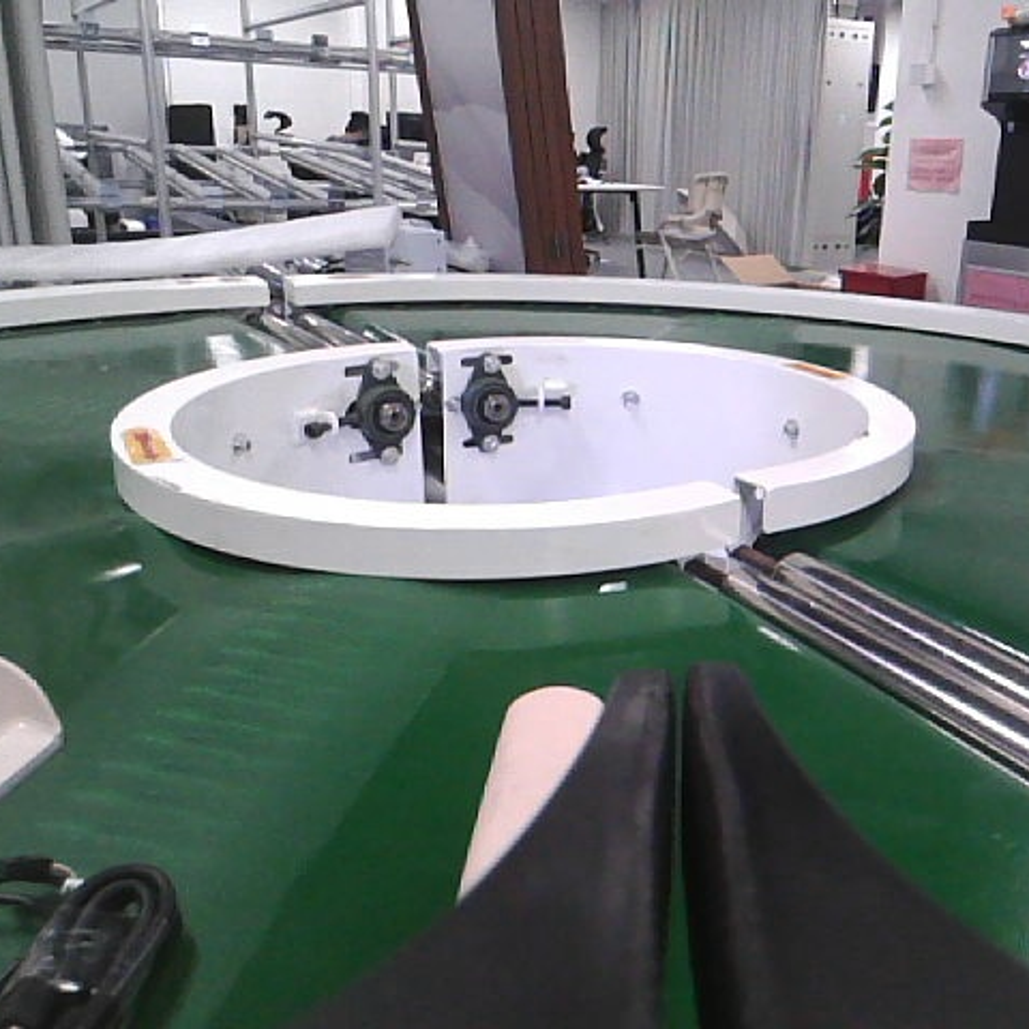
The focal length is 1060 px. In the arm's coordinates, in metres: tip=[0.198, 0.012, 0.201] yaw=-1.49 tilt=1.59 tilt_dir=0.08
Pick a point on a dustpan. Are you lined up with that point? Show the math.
Dustpan: pixel (20, 719)
Going straight down, the gripper lands at: (676, 742)
Error right in the picture ≈ -0.268 m
Error up in the picture ≈ 0.292 m
Picture right, in the arm's axes = (cos(yaw), sin(yaw)) = (cos(-1.49), sin(-1.49)) = (0.081, -0.997)
Picture up, in the arm's axes = (-sin(yaw), cos(yaw)) = (0.997, 0.081)
Move = error right × picture right + error up × picture up = -0.268 × (0.081, -0.997) + 0.292 × (0.997, 0.081) = (0.269, 0.291) m
Goal = tip + move = (0.198, 0.012) + (0.269, 0.291) = (0.467, 0.303) m
Distance to move = √(0.269² + 0.291²) = 0.396 m
Lined up (within 0.02 m)? 0.396 ≥ 0.02, so no
